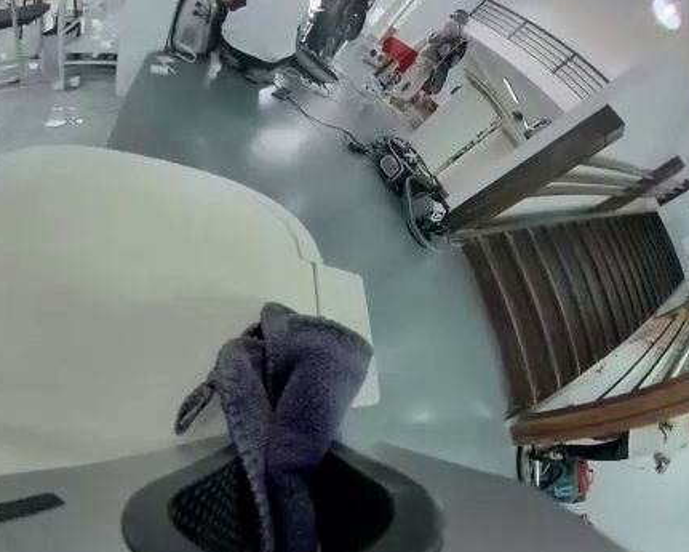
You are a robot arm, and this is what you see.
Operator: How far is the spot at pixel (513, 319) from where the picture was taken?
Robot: Around 146.9 centimeters.
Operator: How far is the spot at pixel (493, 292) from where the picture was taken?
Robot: Around 153.8 centimeters.
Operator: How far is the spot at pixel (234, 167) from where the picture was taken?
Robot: Around 73.7 centimeters.
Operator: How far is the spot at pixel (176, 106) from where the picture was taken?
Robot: Around 71.2 centimeters.
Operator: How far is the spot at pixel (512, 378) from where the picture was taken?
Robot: Around 138.1 centimeters.
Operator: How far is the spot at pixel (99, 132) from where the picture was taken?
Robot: Around 51.3 centimeters.
